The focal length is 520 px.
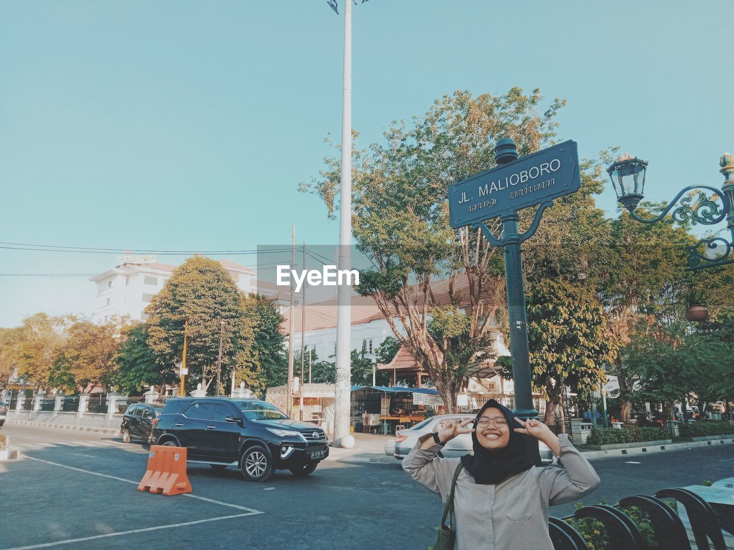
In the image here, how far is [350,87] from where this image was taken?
792 inches

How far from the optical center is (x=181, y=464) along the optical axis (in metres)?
9.38

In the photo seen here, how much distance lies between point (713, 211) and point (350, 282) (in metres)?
11.9

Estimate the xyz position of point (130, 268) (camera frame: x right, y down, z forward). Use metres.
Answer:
(-34.49, -0.88, 75.75)

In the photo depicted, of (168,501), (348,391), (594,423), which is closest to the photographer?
(168,501)

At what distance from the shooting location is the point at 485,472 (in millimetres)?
2590

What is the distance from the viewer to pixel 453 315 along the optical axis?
21875 mm

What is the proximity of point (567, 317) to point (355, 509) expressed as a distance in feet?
43.3

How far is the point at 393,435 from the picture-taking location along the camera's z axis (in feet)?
90.9

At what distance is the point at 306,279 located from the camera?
103 ft

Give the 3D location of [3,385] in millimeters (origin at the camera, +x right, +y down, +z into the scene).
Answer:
(-45061, 13693, 64438)

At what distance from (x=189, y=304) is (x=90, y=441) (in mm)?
15903

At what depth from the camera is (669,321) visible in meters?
27.2

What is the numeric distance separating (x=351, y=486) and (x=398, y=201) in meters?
15.1

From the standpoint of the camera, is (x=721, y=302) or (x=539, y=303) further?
(x=721, y=302)

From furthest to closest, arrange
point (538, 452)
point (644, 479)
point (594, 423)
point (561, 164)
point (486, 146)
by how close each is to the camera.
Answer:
point (594, 423)
point (486, 146)
point (644, 479)
point (561, 164)
point (538, 452)

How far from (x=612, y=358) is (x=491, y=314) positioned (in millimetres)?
5319

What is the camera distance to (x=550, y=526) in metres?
3.29

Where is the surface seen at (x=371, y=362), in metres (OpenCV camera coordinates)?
(0.35, 7.11, 42.25)

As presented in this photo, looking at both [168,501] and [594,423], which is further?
[594,423]

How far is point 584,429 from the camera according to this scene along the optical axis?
64.6 ft

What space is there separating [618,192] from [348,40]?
1542 centimetres

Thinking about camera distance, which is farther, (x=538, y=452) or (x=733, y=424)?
(x=733, y=424)
